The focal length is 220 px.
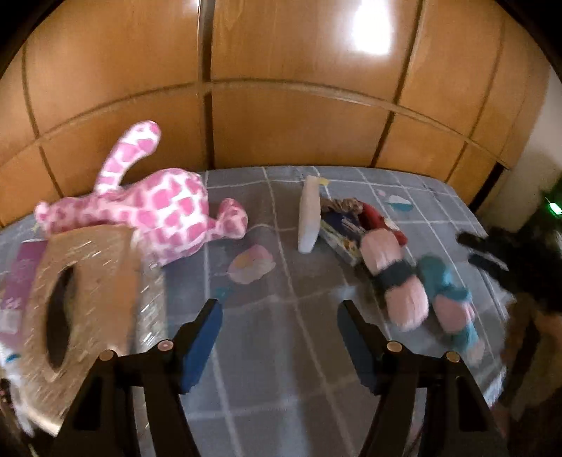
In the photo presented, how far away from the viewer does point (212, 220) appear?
0.242 m

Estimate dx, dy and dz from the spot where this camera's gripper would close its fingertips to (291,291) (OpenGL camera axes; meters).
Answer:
(0.014, -0.018, -0.111)

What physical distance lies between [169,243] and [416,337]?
0.299 m

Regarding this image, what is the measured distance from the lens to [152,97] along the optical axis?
250mm

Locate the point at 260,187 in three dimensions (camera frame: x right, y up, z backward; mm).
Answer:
(-31, 95, -346)

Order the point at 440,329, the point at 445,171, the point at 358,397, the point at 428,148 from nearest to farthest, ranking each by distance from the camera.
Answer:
the point at 358,397 < the point at 440,329 < the point at 428,148 < the point at 445,171

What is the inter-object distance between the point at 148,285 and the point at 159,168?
30.9 cm

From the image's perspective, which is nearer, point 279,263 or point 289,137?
point 279,263

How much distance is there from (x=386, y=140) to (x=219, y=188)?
1.313 ft

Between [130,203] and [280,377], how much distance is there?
21.0 centimetres

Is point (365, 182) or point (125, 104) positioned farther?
point (365, 182)

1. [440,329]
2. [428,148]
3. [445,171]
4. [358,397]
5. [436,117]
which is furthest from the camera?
[445,171]

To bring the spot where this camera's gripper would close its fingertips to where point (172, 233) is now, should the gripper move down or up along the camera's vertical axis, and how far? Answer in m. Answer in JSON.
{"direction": "up", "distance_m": 0.045}

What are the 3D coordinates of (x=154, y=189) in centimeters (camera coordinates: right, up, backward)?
(-10.8, 4.9, -16.1)

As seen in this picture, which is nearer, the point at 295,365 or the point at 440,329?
the point at 295,365

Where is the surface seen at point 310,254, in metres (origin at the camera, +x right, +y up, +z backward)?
(0.041, -0.012, -0.278)

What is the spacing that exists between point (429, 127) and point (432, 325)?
19.58 inches

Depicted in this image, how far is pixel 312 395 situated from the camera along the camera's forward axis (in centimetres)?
17.0

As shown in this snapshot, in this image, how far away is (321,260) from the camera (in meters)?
0.274

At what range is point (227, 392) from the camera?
0.538 feet

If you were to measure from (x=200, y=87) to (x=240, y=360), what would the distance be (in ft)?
1.284

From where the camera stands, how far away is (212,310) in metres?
0.101

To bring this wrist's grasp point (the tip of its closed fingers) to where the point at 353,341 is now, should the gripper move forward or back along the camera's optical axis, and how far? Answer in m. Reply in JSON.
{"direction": "back", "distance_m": 0.044}

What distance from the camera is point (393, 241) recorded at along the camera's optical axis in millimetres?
239

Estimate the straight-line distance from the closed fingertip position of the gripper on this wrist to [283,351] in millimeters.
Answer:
98

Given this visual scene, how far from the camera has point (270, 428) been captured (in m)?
0.145

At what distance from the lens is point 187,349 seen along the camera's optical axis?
71mm
